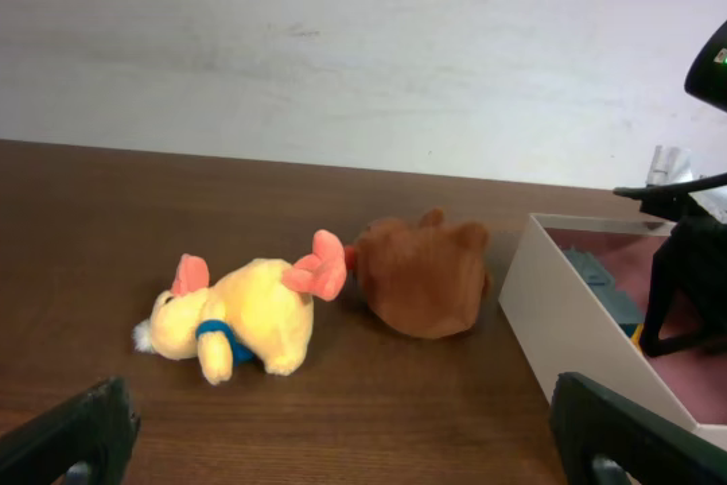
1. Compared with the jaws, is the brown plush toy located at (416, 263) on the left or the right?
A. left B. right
B
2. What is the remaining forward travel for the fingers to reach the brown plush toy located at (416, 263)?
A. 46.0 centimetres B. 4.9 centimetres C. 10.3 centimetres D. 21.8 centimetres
D
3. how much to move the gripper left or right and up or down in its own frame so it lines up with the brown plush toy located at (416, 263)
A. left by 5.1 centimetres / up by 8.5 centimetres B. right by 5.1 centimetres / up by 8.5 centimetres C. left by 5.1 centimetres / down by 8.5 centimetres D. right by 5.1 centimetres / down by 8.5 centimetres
D
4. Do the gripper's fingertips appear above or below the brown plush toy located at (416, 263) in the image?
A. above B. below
B
